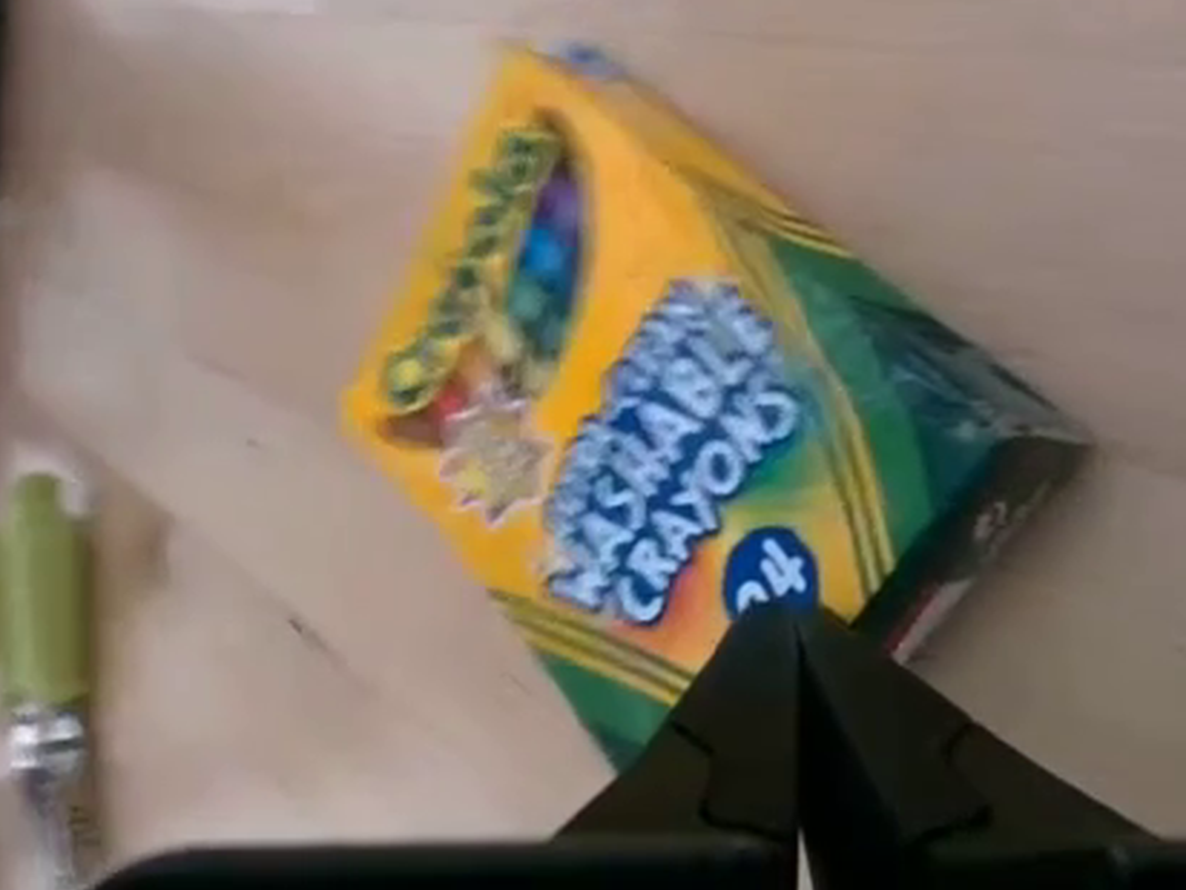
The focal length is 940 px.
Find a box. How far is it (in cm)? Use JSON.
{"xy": [693, 432], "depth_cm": 12.0}
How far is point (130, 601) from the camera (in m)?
0.275
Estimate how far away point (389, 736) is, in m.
0.200
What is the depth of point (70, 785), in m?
0.308
